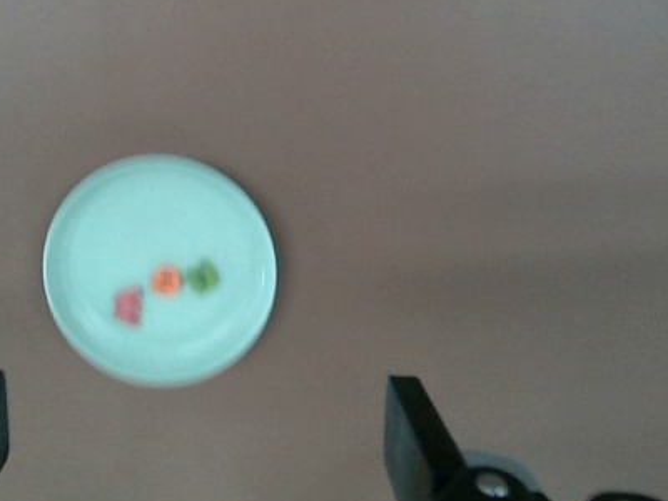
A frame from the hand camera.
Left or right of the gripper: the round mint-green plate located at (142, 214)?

I'd say left.

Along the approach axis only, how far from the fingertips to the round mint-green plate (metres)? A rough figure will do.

Looks like 0.40m.

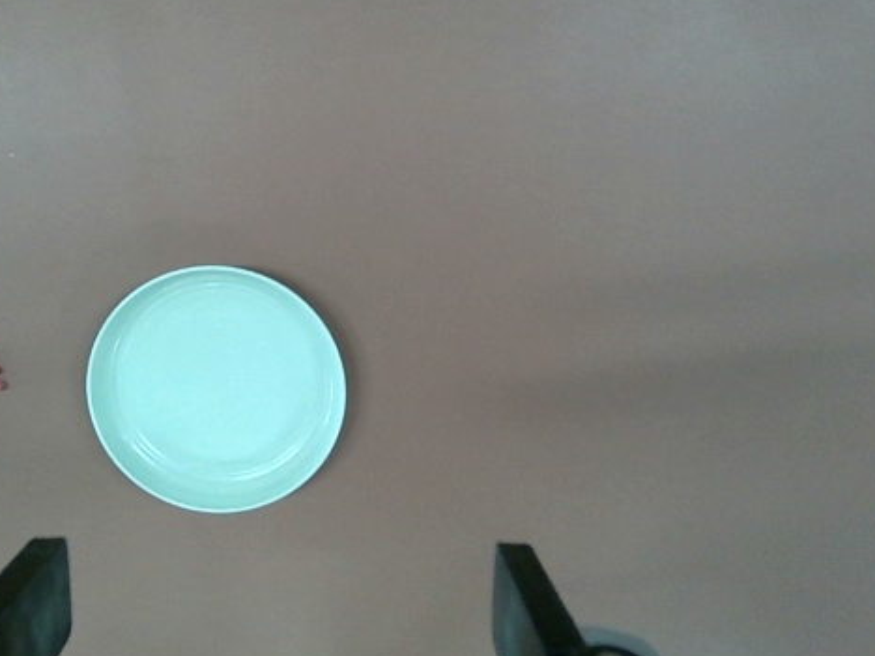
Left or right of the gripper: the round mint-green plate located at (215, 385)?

I'd say left.

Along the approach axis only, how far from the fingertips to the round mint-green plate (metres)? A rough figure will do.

Looks like 0.41m.

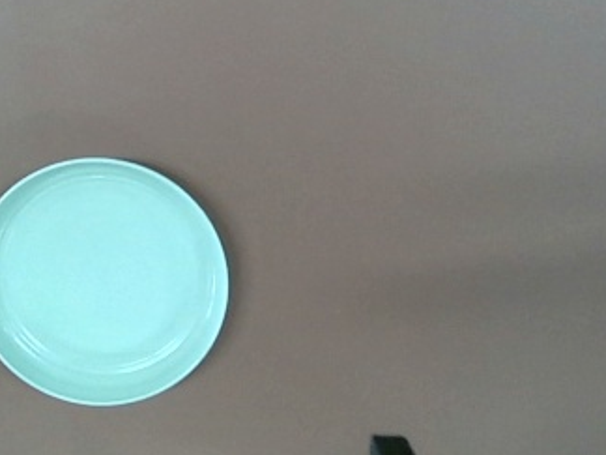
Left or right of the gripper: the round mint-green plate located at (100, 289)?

I'd say left.

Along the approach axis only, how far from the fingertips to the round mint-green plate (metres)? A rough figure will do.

Looks like 0.41m.

